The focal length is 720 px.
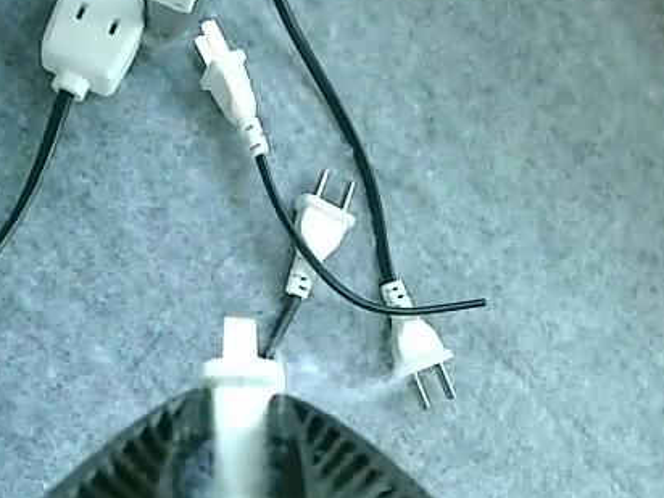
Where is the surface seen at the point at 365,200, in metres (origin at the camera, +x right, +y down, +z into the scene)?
(0.013, -0.020, 0.297)

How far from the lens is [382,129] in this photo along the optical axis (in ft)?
0.999

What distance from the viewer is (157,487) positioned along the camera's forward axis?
99 millimetres

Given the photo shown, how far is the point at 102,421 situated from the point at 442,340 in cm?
14.0

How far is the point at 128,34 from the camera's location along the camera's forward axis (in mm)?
247

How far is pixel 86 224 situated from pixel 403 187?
12.9cm

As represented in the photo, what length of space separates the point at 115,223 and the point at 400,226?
0.115 m

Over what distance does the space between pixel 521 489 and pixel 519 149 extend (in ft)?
0.486

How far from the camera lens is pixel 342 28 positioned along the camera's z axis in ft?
0.994

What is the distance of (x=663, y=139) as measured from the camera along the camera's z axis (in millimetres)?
369

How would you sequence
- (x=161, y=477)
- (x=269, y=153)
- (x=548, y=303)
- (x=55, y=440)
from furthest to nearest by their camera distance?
(x=548, y=303), (x=269, y=153), (x=55, y=440), (x=161, y=477)

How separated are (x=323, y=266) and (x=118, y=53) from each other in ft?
0.344

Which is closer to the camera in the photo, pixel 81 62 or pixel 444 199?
pixel 81 62

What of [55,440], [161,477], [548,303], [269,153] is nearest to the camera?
[161,477]

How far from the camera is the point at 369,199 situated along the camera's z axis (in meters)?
0.296

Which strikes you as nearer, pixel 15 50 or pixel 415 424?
pixel 15 50

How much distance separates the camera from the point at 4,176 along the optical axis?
0.241 metres

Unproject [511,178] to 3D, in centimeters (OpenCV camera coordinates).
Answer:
(8.0, -3.1, 32.9)

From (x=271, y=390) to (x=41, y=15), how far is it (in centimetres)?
18.7

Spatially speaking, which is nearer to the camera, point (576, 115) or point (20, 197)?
point (20, 197)

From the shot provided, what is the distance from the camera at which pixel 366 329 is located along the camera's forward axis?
29.0 cm

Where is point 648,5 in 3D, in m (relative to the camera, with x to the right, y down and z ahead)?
(0.157, -0.121, 0.376)

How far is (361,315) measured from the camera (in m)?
0.289
